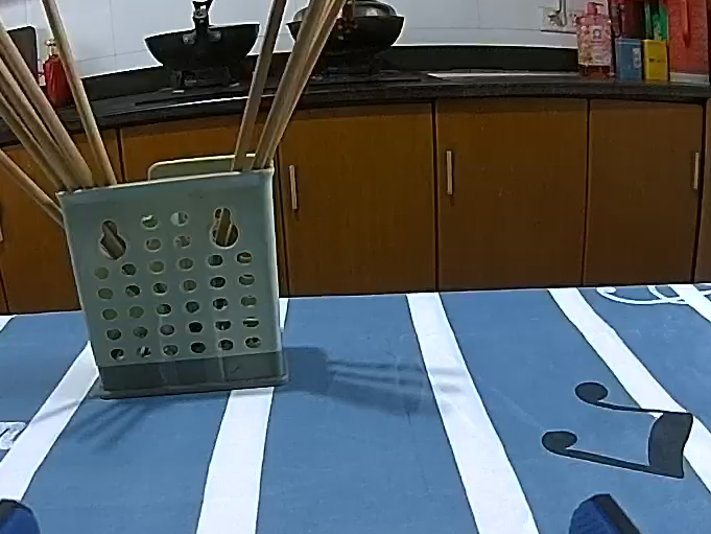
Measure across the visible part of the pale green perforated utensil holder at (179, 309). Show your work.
True span: about 12.8 cm
Edge pixels: (77, 284), (277, 268)
Apparent span = sqrt((277 - 77)^2 + (284 - 268)^2) = 201 px
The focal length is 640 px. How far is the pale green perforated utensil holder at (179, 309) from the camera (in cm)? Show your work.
Distance from the camera = focal length * true span / apparent span = 640 * 12.8 / 201 = 40.8 cm
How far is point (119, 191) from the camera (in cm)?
36.2
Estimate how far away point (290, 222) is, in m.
1.558
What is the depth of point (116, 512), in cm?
30.8
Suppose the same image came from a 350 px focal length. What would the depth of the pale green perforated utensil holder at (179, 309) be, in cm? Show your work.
Distance from the camera = focal length * true span / apparent span = 350 * 12.8 / 201 = 22.3 cm
